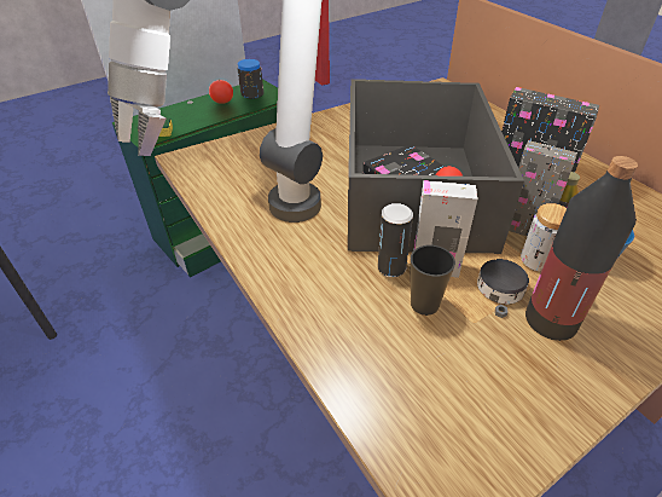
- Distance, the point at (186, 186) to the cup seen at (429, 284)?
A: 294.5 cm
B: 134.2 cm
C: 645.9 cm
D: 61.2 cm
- D
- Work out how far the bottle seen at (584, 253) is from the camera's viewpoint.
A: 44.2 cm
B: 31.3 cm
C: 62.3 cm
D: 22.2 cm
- C
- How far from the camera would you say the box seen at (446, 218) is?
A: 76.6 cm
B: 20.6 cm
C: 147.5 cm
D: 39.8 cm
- A
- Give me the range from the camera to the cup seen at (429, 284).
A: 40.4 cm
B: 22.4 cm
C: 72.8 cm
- C
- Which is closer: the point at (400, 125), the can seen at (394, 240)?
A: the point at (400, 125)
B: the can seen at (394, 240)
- B
